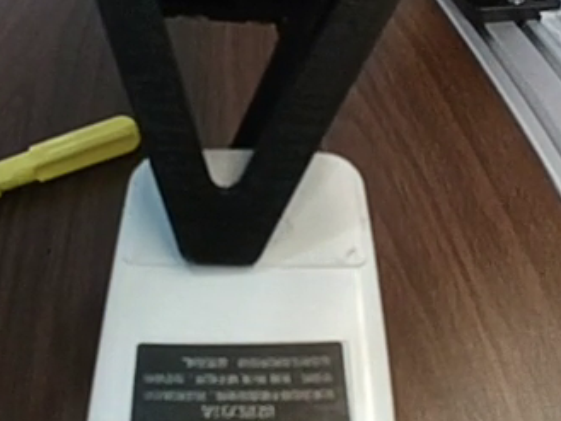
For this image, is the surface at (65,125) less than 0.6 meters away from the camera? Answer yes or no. Yes.
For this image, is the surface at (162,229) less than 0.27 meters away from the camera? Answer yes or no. Yes.
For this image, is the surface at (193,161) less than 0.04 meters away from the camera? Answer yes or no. No.
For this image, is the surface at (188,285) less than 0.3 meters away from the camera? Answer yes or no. Yes.
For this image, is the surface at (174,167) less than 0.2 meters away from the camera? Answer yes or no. Yes.
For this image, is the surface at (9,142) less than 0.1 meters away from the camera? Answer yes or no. No.
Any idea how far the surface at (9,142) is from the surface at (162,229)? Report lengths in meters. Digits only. 0.230
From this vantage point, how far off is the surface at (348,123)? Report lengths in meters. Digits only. 0.279
